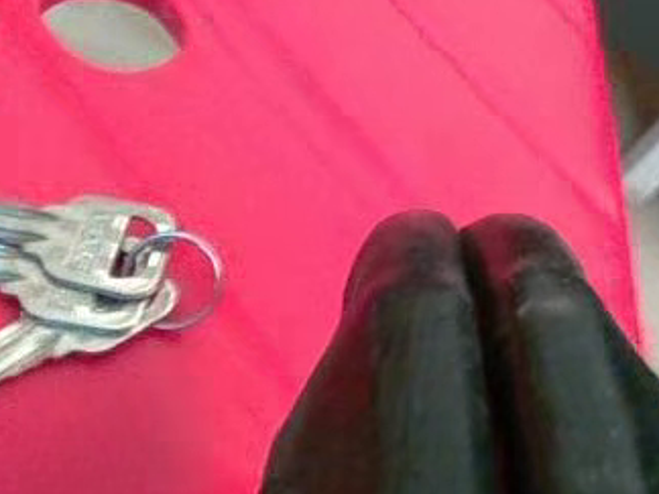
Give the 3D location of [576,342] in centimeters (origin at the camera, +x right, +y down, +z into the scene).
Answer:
(2.0, 0.8, 6.4)

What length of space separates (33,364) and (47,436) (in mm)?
11

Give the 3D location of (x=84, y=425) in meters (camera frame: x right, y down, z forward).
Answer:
(-0.038, 0.028, 0.135)

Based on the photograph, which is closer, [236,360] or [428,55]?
[236,360]

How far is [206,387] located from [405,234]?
0.225 ft

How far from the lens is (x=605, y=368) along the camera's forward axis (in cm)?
6.2

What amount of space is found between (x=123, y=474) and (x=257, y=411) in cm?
2.4

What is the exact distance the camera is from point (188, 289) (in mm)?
151

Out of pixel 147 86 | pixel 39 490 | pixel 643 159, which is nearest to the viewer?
pixel 39 490

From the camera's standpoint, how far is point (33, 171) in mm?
153

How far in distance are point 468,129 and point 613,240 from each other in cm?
4.5

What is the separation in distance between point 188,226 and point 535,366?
0.344 ft

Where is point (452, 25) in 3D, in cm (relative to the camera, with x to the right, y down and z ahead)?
(3.3, -6.0, 21.4)

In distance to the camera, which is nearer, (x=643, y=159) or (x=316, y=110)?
(x=316, y=110)

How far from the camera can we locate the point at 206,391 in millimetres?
143

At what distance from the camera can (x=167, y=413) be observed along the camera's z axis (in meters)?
0.14

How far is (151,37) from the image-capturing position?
186mm

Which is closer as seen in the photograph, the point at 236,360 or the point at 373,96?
the point at 236,360

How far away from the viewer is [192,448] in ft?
0.45

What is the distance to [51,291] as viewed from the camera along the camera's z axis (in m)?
0.14

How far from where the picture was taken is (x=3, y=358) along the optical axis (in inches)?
5.16

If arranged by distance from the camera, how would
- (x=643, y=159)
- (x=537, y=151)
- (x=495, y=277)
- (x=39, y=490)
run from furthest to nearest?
1. (x=643, y=159)
2. (x=537, y=151)
3. (x=39, y=490)
4. (x=495, y=277)
